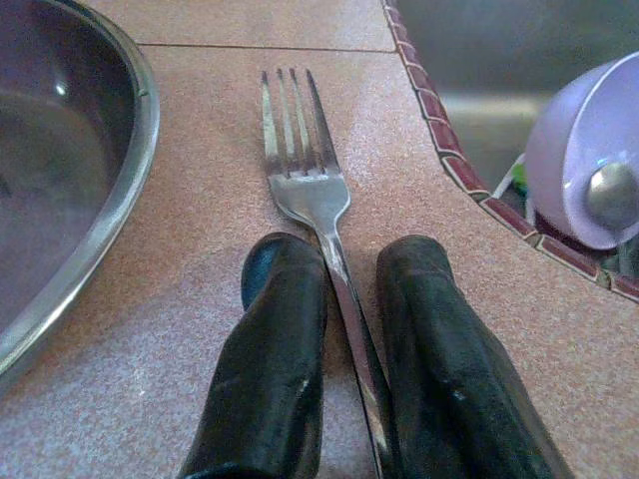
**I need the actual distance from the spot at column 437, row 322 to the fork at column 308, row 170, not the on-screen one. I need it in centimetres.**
7.9

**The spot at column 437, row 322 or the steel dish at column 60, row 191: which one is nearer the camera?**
spot at column 437, row 322

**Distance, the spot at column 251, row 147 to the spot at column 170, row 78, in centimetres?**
5.4

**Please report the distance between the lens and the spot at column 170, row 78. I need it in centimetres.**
16.3

